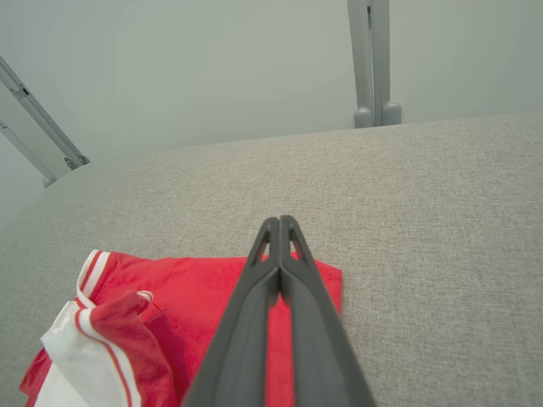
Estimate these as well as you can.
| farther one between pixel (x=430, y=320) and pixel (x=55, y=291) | pixel (x=55, y=291) |
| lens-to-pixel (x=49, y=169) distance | 887 mm |
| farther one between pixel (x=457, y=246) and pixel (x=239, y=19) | pixel (x=239, y=19) |
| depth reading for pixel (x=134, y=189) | 377 mm |
